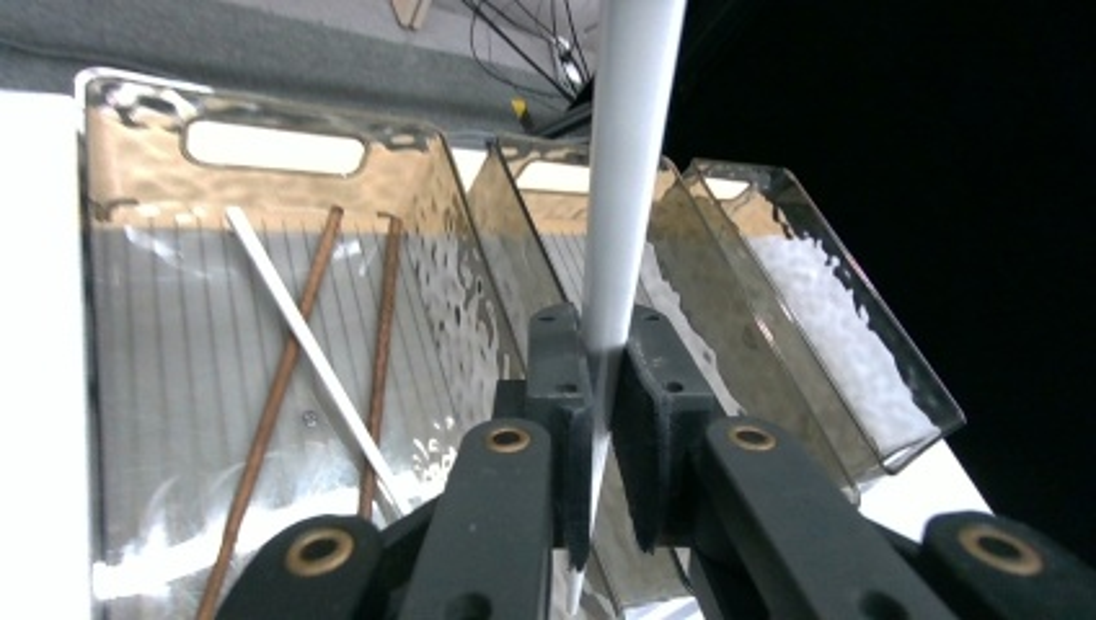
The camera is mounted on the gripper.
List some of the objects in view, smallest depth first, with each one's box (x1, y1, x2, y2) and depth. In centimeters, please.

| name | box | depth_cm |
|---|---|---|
| clear plastic bin | [78, 70, 525, 617] | 25.4 |
| brown wooden stick | [359, 217, 403, 519] | 34.1 |
| clear plastic bin | [468, 137, 879, 607] | 39.6 |
| clear plastic bin | [685, 160, 964, 483] | 52.7 |

